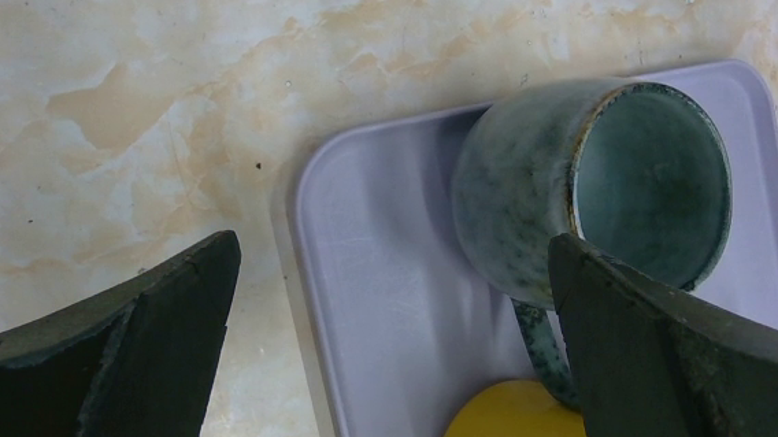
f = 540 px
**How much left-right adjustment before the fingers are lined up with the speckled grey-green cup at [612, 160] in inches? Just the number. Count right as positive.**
+3.9

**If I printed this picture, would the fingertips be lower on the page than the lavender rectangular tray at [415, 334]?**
no

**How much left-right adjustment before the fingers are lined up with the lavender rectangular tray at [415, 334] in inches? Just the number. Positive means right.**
+0.4

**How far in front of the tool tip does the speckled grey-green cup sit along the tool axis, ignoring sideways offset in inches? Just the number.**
3.2

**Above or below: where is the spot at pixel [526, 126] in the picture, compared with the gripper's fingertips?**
above

